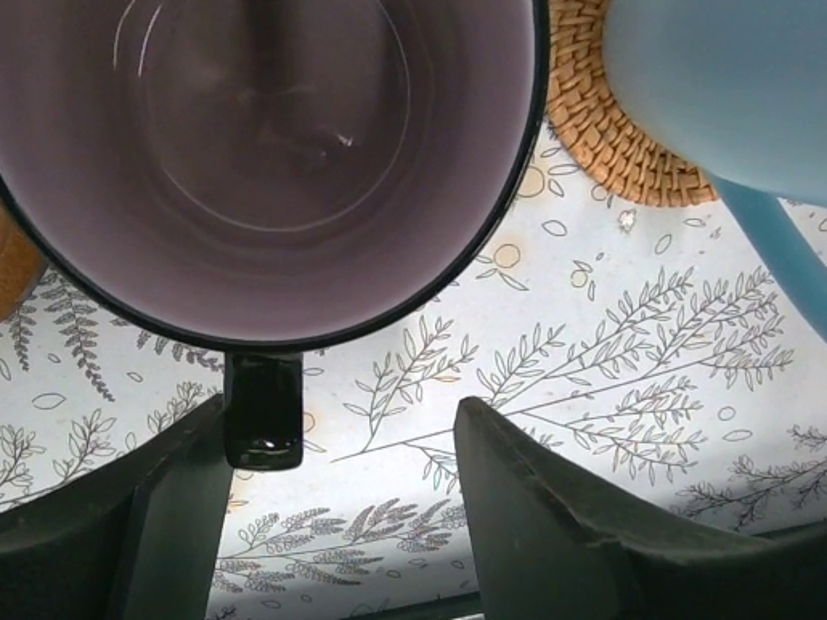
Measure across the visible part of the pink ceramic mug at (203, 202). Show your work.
Physical size ≈ 7.8 cm
Opposite edges: (5, 202), (508, 202)
Apparent size = 508 - 5 = 503 px
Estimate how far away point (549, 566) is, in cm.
8.2
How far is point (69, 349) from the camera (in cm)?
19.8
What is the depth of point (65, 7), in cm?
11.0
